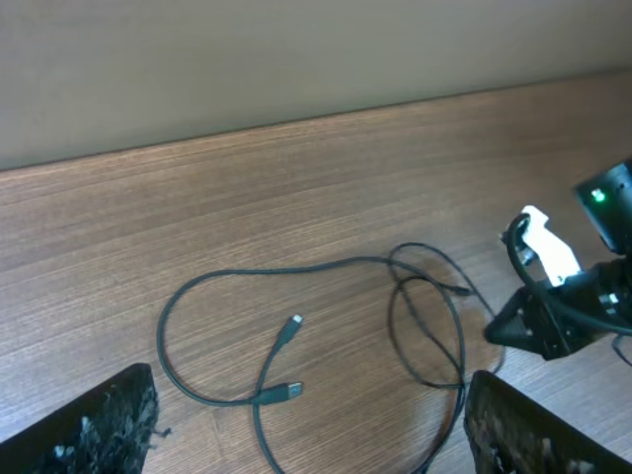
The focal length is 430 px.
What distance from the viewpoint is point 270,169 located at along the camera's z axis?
0.493 meters

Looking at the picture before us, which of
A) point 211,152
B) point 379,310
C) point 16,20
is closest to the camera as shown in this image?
point 16,20

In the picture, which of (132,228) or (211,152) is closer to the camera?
(132,228)

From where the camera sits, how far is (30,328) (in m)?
0.358

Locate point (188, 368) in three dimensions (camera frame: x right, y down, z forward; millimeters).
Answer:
(-112, 116, 376)

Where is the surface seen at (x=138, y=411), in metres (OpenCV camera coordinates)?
(-0.037, 0.036, 0.088)

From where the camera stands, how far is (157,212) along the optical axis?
17.10 inches

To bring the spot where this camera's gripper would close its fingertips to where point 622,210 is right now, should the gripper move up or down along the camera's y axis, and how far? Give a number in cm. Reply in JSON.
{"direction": "up", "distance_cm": 5.4}

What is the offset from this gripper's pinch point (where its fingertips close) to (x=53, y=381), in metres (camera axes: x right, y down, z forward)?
(-0.213, 0.084, 0.250)

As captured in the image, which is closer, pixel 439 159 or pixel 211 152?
pixel 211 152

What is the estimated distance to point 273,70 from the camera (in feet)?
1.496

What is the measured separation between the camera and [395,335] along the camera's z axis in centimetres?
44.0

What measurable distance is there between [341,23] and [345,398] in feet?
1.218

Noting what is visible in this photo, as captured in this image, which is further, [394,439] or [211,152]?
[211,152]

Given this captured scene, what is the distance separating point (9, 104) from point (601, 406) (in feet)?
2.164

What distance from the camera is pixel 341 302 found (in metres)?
0.442

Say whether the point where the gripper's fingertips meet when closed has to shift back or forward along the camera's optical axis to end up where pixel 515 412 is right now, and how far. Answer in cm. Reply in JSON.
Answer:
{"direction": "back", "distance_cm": 2.0}

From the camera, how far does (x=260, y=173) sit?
0.487 metres

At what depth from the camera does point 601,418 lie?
45.8 cm

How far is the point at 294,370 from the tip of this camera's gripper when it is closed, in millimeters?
317

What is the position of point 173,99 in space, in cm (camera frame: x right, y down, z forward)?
(-14.6, -14.0, 43.5)

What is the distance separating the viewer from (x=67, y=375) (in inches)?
13.77

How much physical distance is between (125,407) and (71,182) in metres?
0.410

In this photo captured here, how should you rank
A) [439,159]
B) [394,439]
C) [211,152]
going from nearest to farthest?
[394,439]
[211,152]
[439,159]

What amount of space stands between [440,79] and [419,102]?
0.133 ft

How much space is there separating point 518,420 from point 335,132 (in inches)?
19.62

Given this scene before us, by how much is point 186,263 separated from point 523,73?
0.599 meters
